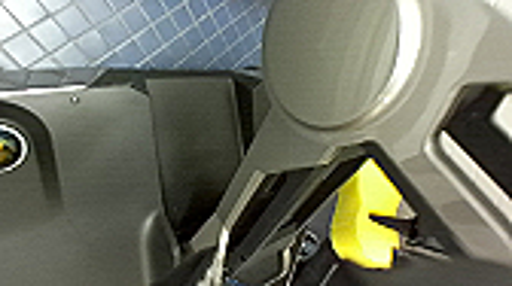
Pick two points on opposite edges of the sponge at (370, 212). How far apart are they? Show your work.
Real size ≈ 10.8 cm
Opposite edges: (337, 211), (395, 214)
Size in the image = √((395 − 337)² + (214 − 211)²) = 58 px
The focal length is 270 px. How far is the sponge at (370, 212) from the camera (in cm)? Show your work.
Depth = focal length × real size / size in the image = 270 × 10.8 / 58 = 50.3 cm
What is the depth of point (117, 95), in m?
0.355
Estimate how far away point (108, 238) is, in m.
0.372
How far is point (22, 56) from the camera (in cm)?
48.3
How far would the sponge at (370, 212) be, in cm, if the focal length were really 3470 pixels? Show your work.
Depth = focal length × real size / size in the image = 3470 × 10.8 / 58 = 646.1 cm
